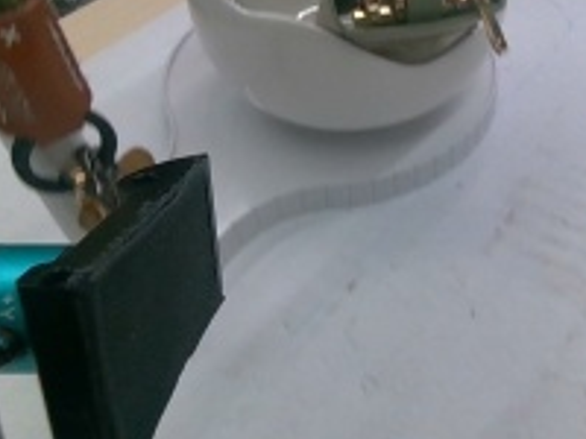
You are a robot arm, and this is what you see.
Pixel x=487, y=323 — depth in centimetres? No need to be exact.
23
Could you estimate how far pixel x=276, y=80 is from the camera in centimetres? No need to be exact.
25
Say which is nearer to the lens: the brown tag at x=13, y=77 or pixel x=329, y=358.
brown tag at x=13, y=77
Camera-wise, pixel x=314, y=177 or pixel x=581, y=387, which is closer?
pixel x=581, y=387
